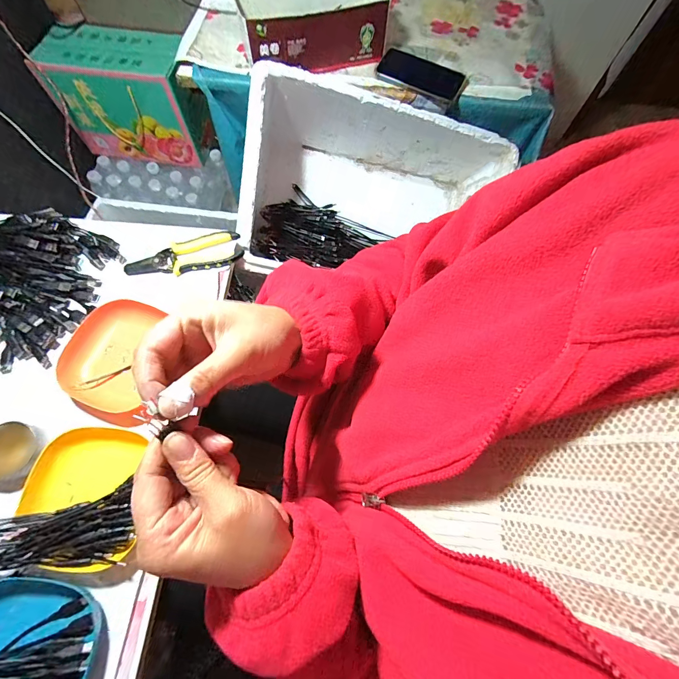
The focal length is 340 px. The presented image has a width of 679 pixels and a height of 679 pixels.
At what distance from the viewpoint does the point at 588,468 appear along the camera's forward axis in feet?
0.579

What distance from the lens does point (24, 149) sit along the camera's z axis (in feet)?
2.437

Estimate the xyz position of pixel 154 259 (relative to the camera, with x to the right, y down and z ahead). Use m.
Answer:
(-0.272, -0.117, 0.504)

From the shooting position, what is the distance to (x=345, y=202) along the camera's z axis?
798 mm

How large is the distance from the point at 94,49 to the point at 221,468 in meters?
1.035

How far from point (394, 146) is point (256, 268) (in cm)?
40.2

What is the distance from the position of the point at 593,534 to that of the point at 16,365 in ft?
2.044

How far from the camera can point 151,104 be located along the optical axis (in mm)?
812

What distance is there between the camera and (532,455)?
0.657 ft

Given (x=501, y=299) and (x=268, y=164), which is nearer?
(x=501, y=299)

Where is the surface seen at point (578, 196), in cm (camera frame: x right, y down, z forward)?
(14.3, -8.5, 20.4)

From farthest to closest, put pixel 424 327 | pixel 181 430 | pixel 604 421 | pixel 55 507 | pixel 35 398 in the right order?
1. pixel 35 398
2. pixel 55 507
3. pixel 424 327
4. pixel 181 430
5. pixel 604 421

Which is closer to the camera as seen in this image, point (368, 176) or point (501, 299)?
point (501, 299)

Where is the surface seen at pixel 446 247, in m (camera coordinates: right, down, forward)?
(0.089, -0.076, 0.284)

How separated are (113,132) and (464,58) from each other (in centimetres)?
85.8

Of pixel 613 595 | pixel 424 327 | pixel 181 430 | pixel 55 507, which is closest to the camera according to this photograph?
pixel 613 595

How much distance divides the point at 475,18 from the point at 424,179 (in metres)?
0.324

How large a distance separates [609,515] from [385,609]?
14.6 cm

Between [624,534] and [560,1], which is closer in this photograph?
[624,534]

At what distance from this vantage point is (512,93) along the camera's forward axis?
2.188 feet

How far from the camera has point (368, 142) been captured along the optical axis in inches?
27.73

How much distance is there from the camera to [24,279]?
0.475 m

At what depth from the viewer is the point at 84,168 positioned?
93.3 cm
